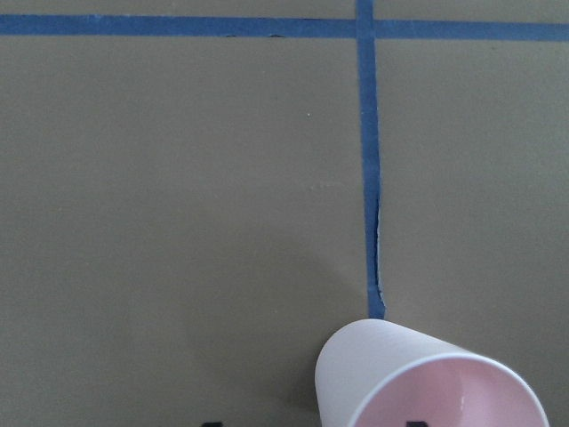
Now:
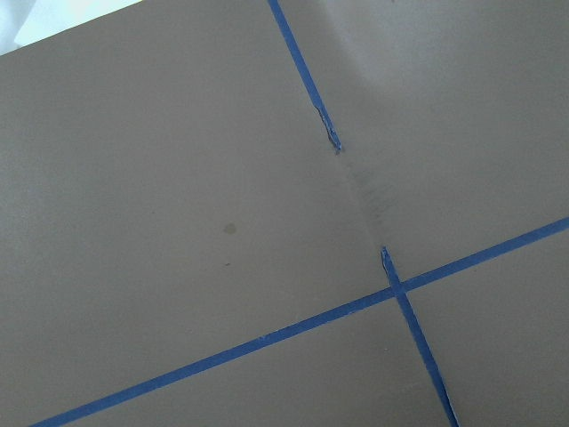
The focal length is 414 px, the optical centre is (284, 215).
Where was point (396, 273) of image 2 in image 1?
[373, 2]
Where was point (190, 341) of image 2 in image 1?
out of view
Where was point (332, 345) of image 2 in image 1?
[222, 77]
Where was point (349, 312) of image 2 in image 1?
[271, 35]
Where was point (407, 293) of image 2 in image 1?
[377, 40]
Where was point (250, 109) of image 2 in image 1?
out of view
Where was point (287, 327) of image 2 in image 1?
[151, 18]
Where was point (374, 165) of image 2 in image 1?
out of view
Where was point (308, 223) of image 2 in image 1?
out of view
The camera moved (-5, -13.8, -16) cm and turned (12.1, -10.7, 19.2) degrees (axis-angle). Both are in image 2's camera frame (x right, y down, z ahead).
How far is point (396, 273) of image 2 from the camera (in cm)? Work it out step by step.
Match in image 1: (373, 2)
Lens distortion: small
With the camera's turn undone = (373, 2) rotated by (-12.1, 10.7, -19.2) degrees = (386, 67)
Disparity in y = 67 - 273 = -206 px
Pixels from centre = 67 - 215 = -148 px
Depth = (focal length * move down - pixels from centre * move ahead) / disparity = (414 * (-13.8) - (-148) * (-16)) / (-206) = (-5713.2 - 2368) / (-206) = -8081.2 / (-206) = 39.2 cm
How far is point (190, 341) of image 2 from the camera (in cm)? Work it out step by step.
Match in image 1: out of view, so can't triangulate
Depth ~ 39.5 cm
